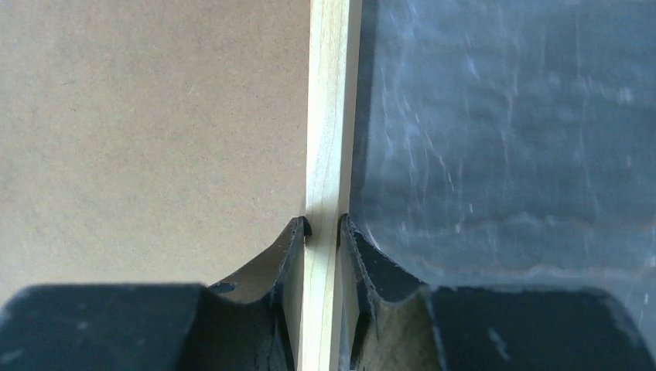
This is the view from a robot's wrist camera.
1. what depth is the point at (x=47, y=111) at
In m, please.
0.215 m
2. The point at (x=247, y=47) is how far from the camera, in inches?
6.0 in
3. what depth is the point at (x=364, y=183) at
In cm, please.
14.7 cm
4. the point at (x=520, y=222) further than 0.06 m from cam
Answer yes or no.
yes
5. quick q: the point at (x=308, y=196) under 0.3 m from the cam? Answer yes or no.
yes
